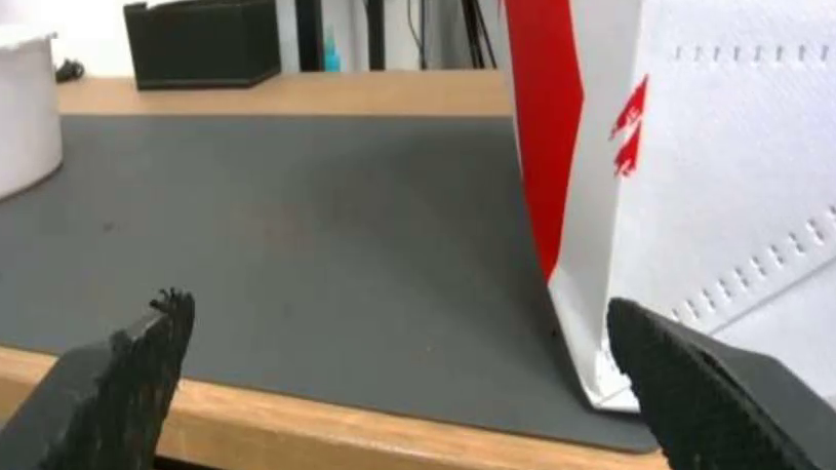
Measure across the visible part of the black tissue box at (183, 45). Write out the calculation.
Real span ~ 23.0 cm
Endpoints: (131, 50), (278, 37)
Span in the image = sqrt((278 - 131)**2 + (50 - 37)**2) = 148 px
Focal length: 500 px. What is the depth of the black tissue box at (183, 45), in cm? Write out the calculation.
Depth = focal length * real span / span in the image = 500 * 23.0 / 148 = 77.7 cm
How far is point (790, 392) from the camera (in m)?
0.08
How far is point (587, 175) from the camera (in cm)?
21.1
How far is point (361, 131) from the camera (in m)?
0.54
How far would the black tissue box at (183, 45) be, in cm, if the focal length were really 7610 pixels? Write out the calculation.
Depth = focal length * real span / span in the image = 7610 * 23.0 / 148 = 1182.6 cm
